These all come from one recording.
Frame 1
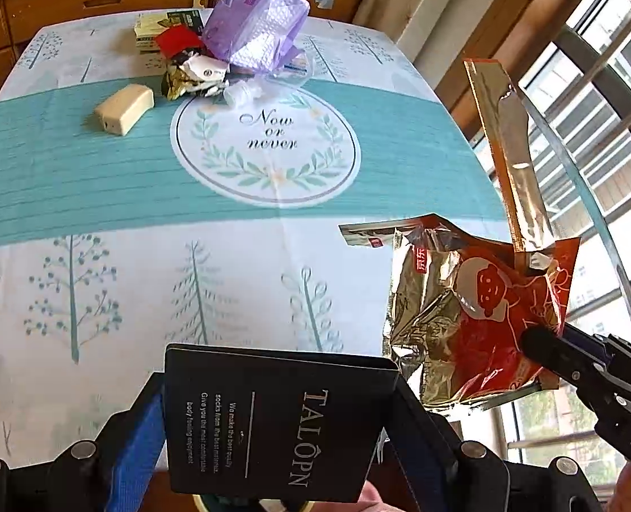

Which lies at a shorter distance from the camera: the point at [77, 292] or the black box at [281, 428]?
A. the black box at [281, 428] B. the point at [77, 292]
A
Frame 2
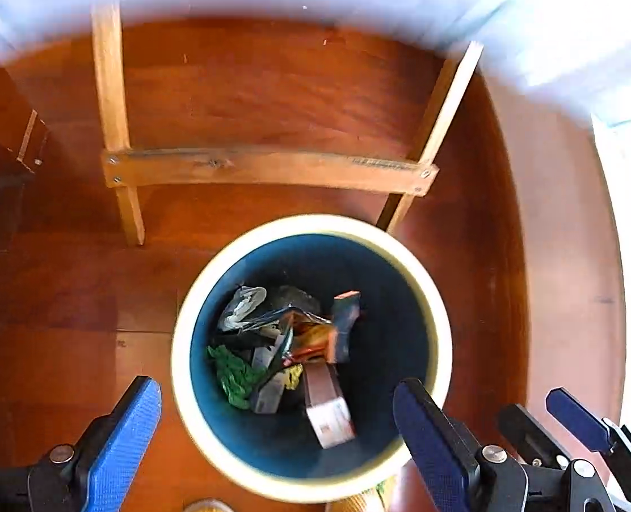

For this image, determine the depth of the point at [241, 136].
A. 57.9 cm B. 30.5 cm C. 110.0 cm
A
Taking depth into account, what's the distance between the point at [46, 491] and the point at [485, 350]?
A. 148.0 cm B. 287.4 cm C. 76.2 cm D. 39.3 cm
C
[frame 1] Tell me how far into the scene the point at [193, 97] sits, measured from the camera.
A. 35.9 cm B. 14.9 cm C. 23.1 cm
A
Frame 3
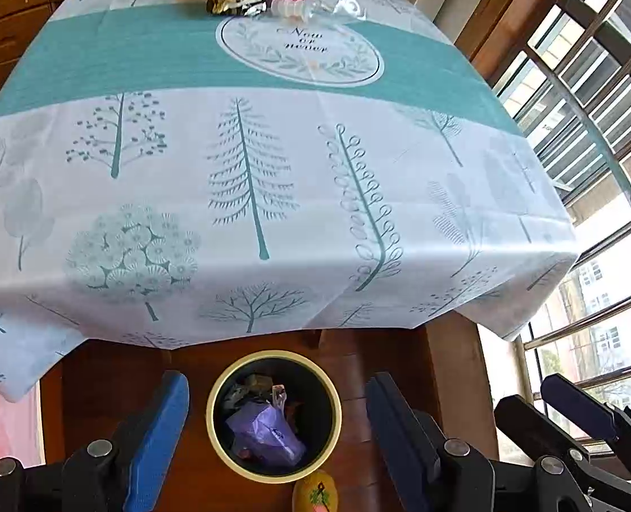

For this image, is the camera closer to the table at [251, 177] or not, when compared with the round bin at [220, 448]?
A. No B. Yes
B
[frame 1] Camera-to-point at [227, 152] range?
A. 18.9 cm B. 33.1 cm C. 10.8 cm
B
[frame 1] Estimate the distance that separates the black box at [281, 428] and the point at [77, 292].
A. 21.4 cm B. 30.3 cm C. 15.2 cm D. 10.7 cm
A
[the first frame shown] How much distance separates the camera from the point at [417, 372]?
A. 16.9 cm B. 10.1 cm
A
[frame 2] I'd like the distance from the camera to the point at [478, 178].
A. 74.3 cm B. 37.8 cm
A
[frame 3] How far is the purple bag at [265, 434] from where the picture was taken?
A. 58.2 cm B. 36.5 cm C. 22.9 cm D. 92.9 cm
A
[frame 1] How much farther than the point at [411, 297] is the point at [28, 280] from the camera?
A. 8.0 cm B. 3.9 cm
B
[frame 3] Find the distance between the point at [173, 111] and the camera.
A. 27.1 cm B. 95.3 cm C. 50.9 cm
A
